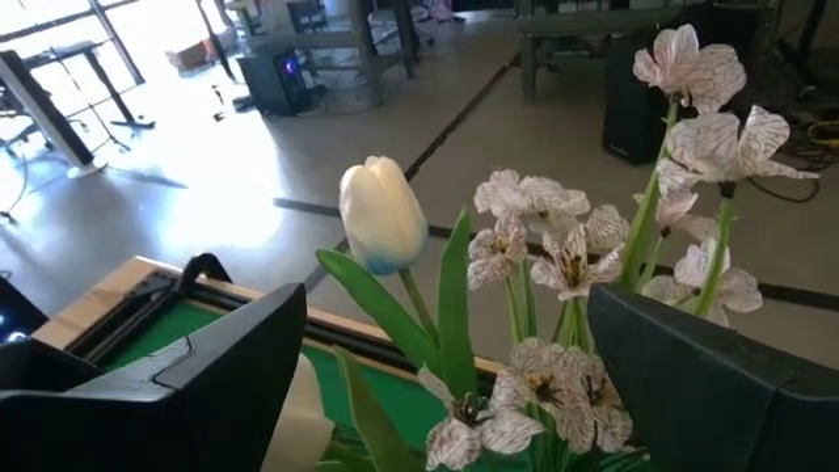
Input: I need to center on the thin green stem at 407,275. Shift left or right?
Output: Left
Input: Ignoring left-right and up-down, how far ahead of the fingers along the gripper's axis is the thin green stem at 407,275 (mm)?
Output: 62 mm
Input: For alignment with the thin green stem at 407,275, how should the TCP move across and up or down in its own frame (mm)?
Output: Left 15 mm, then down 23 mm
